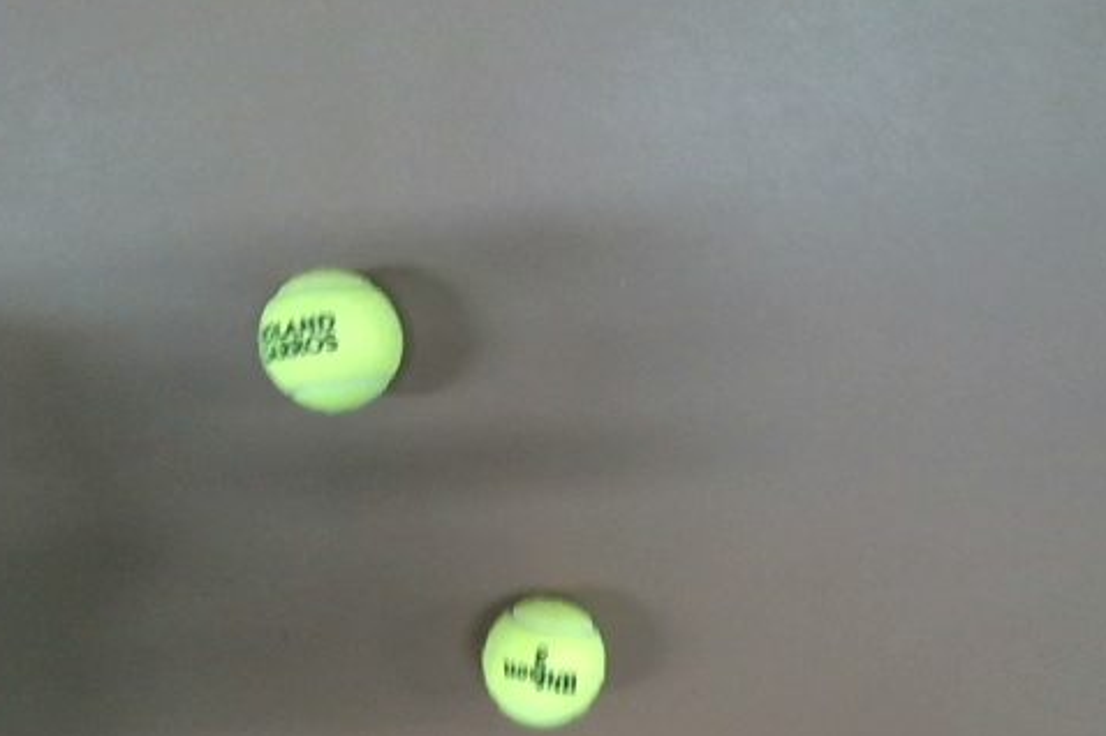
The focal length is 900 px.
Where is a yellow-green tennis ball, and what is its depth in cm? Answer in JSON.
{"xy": [329, 336], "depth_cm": 41.7}
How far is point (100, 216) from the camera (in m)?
0.459
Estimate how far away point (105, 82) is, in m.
0.439
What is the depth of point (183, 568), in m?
0.521
